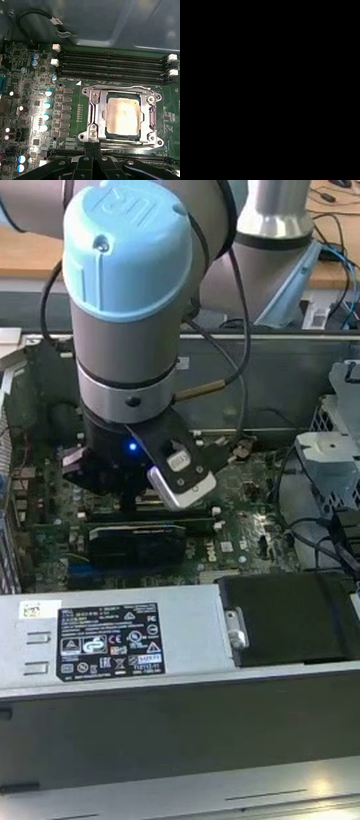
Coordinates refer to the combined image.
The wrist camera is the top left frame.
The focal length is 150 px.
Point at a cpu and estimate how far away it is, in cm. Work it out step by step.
Position in the image: (122, 116)
Endpoints: (122, 134), (123, 98)
Apparent span = √((123 - 122)² + (134 - 98)²) = 36 px
True span ≈ 4.3 cm
Distance from the camera = focal length · true span / apparent span = 150 · 4.3 / 36 = 17.9 cm
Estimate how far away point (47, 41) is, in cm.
20.1
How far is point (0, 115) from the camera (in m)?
0.171
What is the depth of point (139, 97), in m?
0.183
